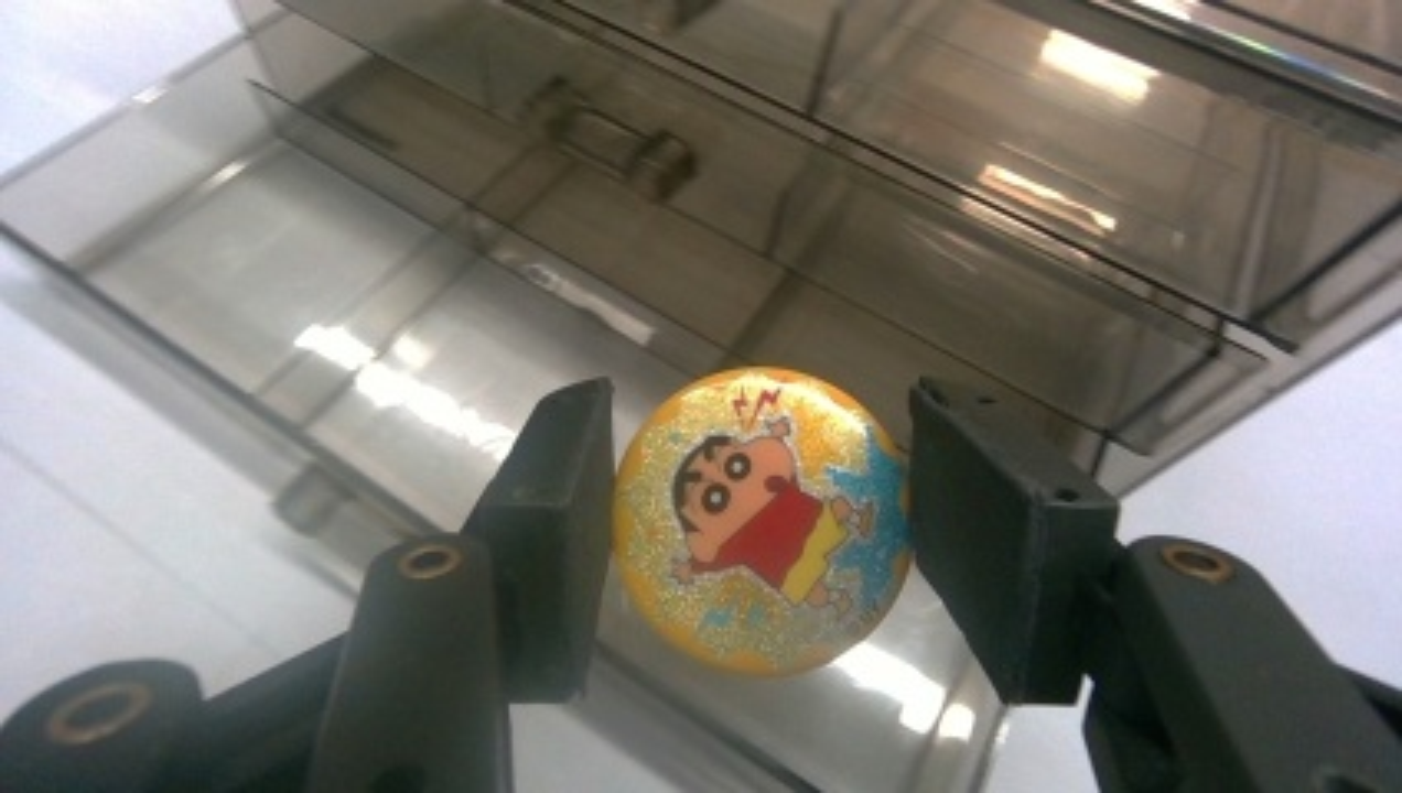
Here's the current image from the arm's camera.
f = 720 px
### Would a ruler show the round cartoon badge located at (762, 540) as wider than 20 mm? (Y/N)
Y

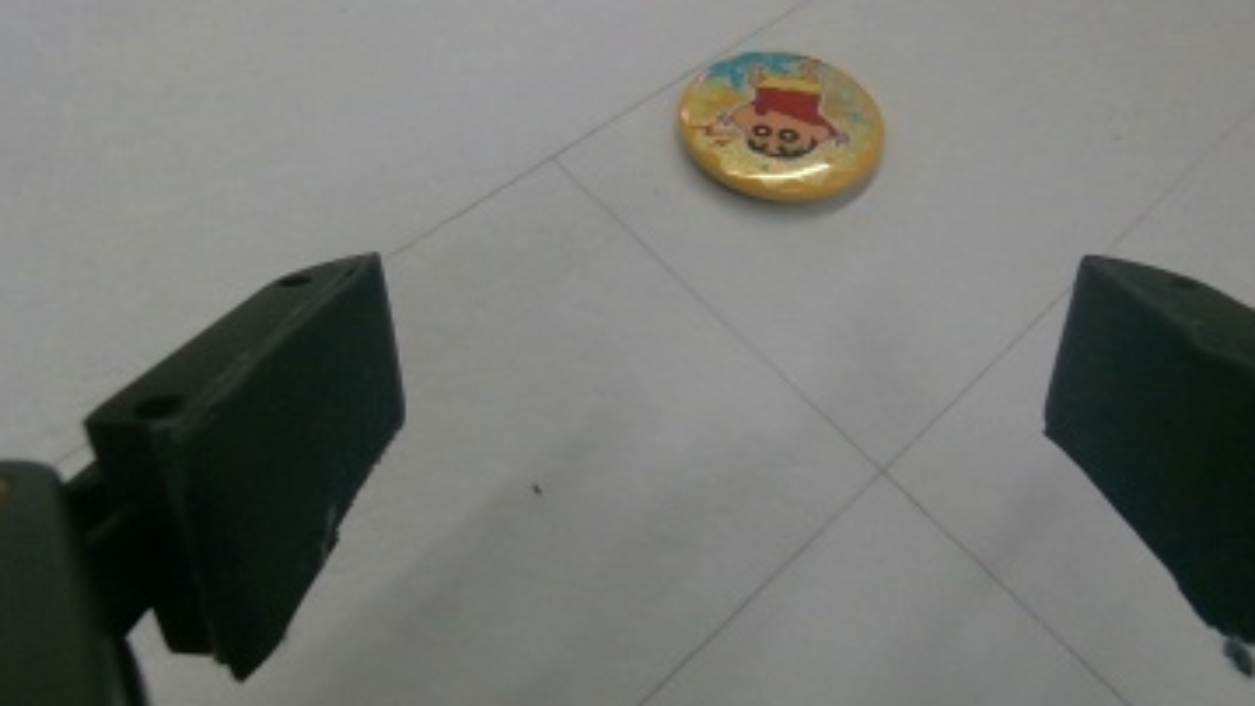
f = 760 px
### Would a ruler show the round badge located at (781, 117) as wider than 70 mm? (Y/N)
N

